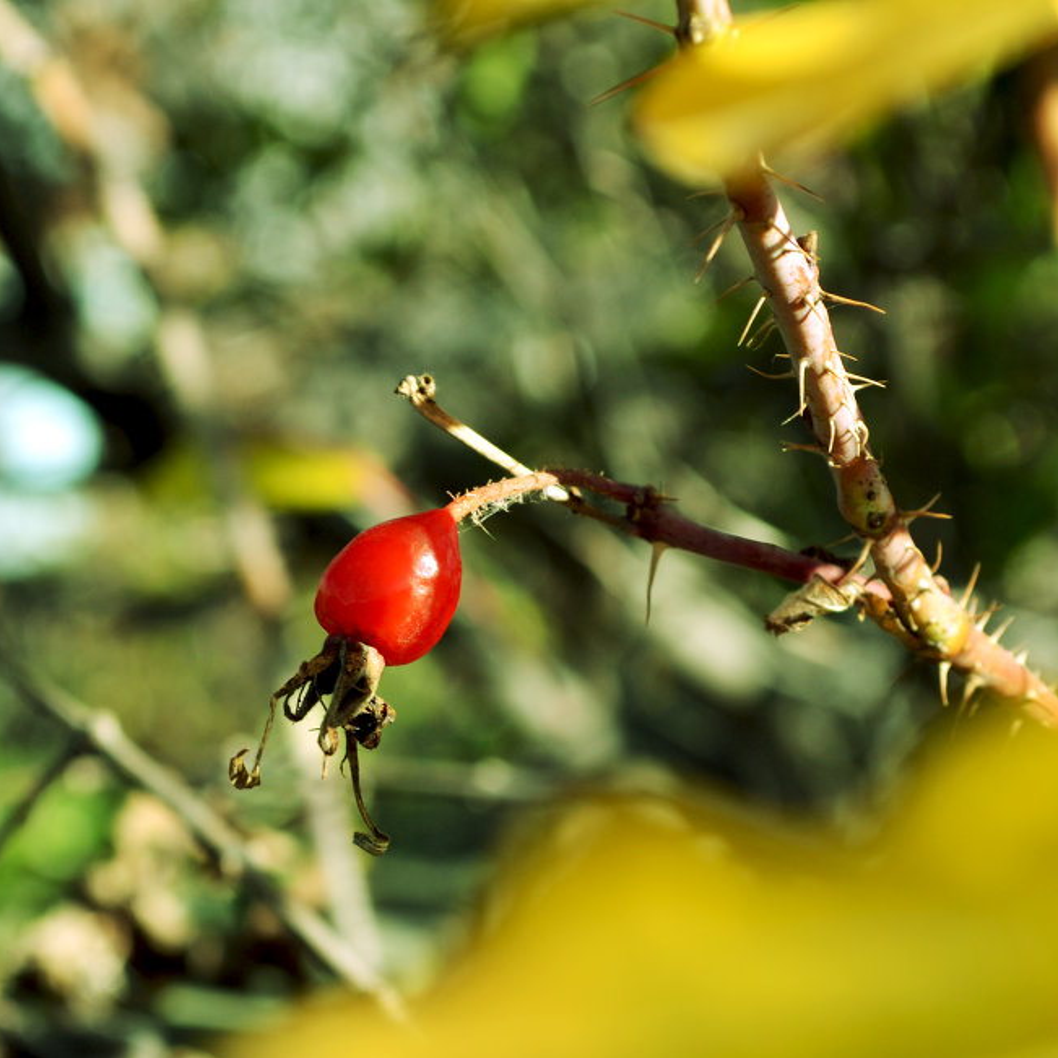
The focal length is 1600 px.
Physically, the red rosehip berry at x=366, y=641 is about 3.2 cm in length.
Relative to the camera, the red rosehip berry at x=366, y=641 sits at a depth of 15.7 cm.
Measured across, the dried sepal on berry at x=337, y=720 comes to 1.3 cm.
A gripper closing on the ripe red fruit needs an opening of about 1.3 cm.
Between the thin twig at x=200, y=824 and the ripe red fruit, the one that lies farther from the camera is the thin twig.
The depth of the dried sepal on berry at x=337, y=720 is 15.9 cm.
